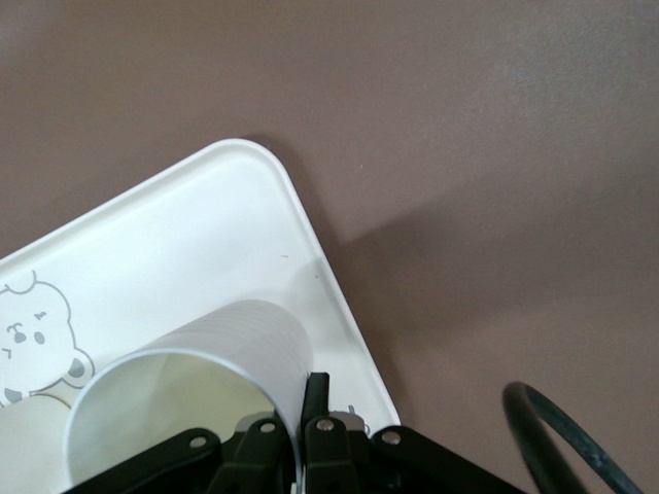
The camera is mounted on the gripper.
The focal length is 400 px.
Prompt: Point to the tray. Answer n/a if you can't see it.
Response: [184, 236]

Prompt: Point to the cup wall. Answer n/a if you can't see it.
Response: [205, 346]

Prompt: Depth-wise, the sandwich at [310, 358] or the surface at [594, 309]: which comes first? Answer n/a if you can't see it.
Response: n/a

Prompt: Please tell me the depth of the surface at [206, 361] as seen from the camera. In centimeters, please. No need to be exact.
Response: It's roughly 19 cm from the lens.

